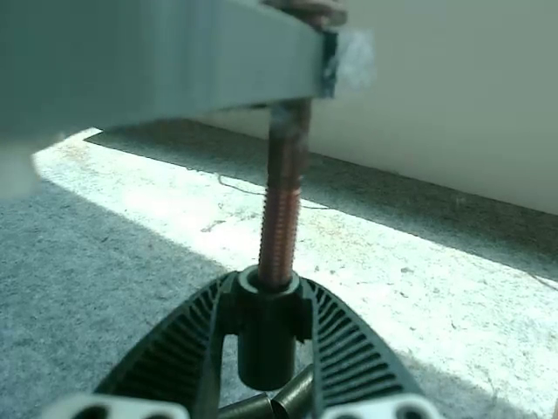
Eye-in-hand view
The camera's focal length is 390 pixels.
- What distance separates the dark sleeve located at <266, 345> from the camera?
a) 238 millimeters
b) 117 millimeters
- b) 117 millimeters
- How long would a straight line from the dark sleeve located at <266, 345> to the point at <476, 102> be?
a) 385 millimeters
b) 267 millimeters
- a) 385 millimeters
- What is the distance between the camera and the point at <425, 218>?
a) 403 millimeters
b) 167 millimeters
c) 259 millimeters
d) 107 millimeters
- a) 403 millimeters
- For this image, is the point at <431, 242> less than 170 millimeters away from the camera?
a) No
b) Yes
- a) No
